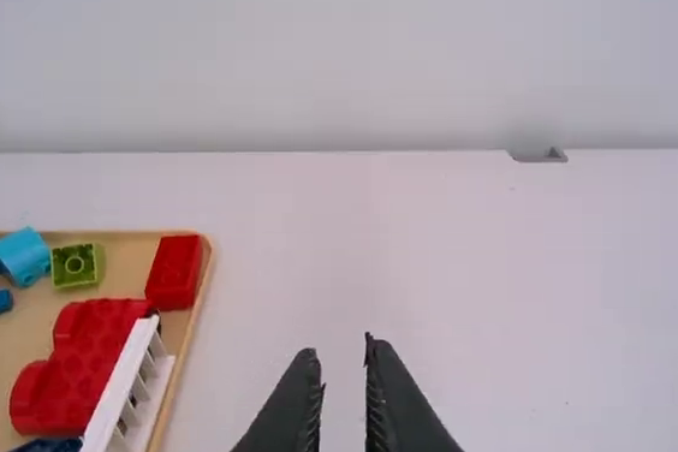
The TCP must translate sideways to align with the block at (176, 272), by thirteen centimetres left.
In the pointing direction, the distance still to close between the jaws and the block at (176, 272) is twenty-two centimetres.
